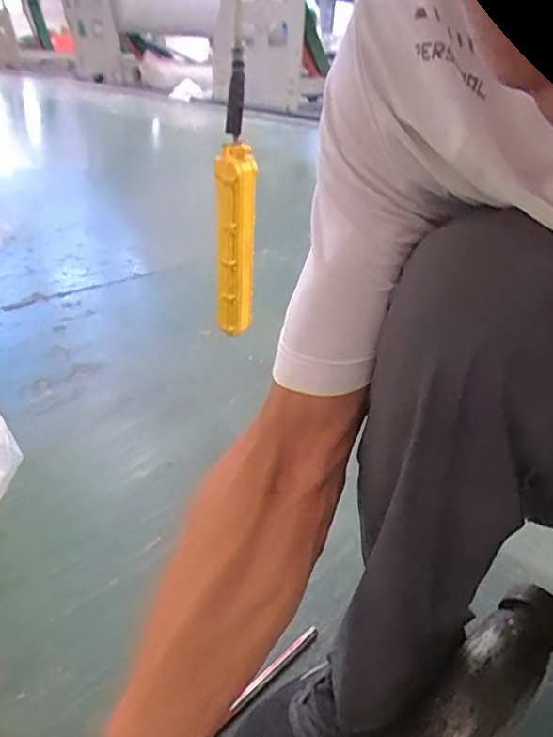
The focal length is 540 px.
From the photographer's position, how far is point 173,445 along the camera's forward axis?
3.184 feet

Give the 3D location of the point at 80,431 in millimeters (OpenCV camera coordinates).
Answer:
(-355, 113, 975)

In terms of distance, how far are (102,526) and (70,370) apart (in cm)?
52.1

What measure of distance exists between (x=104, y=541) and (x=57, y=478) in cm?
15.3

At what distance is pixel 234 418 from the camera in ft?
3.417

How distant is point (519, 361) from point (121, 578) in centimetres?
62.8

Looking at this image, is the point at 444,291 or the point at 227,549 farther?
the point at 227,549

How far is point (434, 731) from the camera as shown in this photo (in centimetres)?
39.2

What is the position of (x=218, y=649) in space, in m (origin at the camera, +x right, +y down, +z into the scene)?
(-0.035, 0.168, 0.322)

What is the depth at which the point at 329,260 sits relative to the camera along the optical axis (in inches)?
11.87

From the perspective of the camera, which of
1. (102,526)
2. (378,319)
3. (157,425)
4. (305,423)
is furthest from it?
(157,425)

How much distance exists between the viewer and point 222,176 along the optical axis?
0.848 meters

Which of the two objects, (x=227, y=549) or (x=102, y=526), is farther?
(x=102, y=526)

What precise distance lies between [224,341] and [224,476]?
37.60 inches

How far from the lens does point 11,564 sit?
0.699 meters

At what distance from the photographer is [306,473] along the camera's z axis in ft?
1.124

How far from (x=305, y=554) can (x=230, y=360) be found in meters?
0.901

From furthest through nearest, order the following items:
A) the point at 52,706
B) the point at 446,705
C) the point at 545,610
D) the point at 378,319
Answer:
the point at 52,706
the point at 545,610
the point at 446,705
the point at 378,319

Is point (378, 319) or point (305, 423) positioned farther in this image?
point (305, 423)

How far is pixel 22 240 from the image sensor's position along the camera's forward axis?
1999 millimetres

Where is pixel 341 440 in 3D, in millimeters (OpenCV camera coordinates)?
(41, 45, 341)

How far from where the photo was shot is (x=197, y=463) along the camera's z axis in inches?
36.77

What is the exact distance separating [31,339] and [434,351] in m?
1.232
